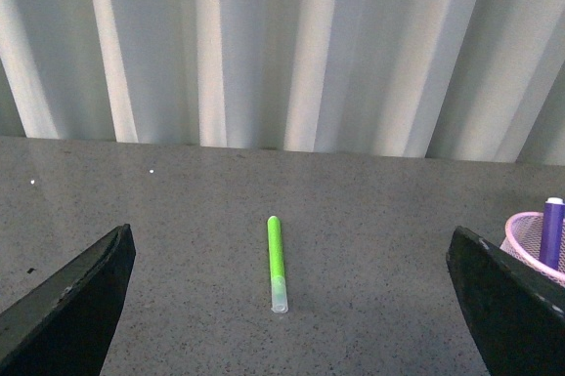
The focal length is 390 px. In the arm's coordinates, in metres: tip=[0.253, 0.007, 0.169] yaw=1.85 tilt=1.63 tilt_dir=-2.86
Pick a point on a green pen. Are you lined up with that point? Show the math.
Green pen: at (277, 267)
Spot straight below the gripper: below the picture
Error right in the picture: about 0.025 m
Error up in the picture: about 0.250 m
Picture right, in the arm's axes = (cos(yaw), sin(yaw)) = (cos(1.85), sin(1.85)) = (-0.276, 0.961)
Picture up, in the arm's axes = (-sin(yaw), cos(yaw)) = (-0.961, -0.276)
Move = error right * picture right + error up * picture up = 0.025 * (-0.276, 0.961) + 0.250 * (-0.961, -0.276) = (-0.247, -0.045) m
New position = tip + move = (0.253, 0.007) + (-0.247, -0.045) = (0.006, -0.038) m
Distance to move = sqrt((-0.247)^2 + (-0.045)^2) = 0.251 m
Lined up (within 0.02 m)? 0.251 >= 0.02, so no
